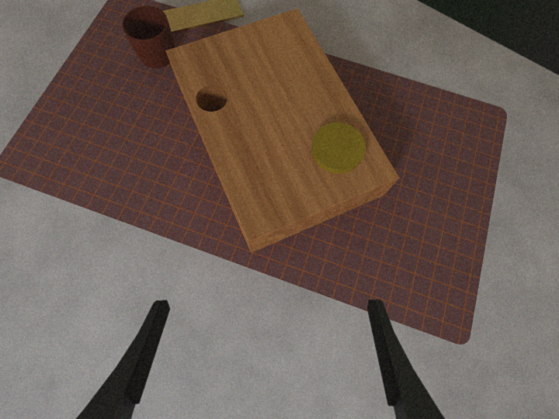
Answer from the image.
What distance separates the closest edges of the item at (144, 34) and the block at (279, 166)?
0.02 metres
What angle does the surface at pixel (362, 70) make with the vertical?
90°
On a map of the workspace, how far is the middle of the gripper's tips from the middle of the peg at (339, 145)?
0.14 metres
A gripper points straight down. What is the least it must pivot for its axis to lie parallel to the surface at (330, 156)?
90°
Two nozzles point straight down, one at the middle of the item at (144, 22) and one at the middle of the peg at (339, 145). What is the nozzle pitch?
0.22 metres
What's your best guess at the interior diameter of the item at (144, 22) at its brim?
0.04 metres
